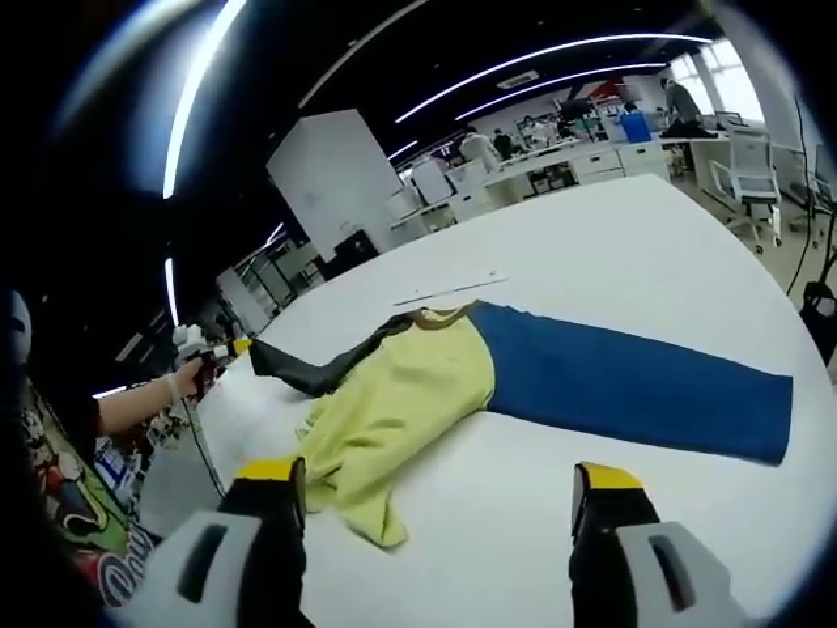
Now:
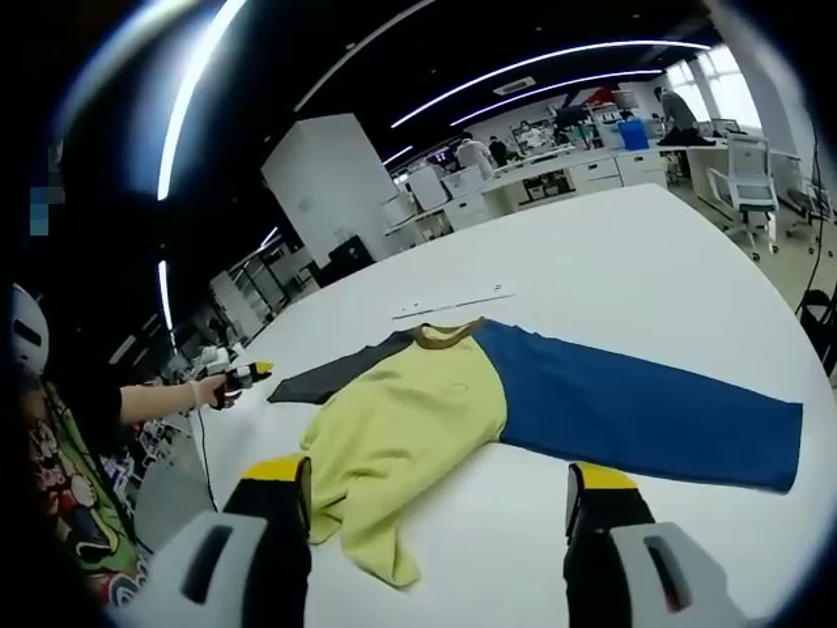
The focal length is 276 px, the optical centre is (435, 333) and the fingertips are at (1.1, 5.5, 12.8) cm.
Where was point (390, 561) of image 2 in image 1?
[380, 523]
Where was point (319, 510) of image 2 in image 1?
[317, 481]
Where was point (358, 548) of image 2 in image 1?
[351, 509]
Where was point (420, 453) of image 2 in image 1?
[412, 422]
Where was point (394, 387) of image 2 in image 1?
[392, 365]
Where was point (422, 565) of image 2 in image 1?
[410, 526]
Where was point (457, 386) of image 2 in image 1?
[449, 361]
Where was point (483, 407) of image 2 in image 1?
[471, 378]
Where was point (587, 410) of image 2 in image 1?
[573, 380]
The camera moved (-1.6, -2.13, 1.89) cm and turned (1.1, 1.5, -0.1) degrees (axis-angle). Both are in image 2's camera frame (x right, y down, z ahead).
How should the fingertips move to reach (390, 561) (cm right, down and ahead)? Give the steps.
In image 1: (380, 523)
Lens distortion: too large to triangulate
Depth ≈ 16.6 cm
Right of the camera ≈ -3.7 cm
Down from the camera ≈ 18.6 cm
Offset = (right, down, depth) - fingertips = (-3.7, 18.6, 16.6) - (1.1, 5.5, 12.8) = (-4.8, 13.1, 3.8) cm
Is that point where the fingertips would close? no
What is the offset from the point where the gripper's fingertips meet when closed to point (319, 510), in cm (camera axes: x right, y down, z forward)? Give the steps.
In image 1: (317, 481)
Lens distortion: too large to triangulate
Depth ≈ 23.8 cm
Right of the camera ≈ -12.7 cm
Down from the camera ≈ 19.5 cm
Offset = (right, down, depth) - fingertips = (-12.7, 19.5, 23.8) - (1.1, 5.5, 12.8) = (-13.8, 14.0, 11.0) cm
Is that point where the fingertips would close? no
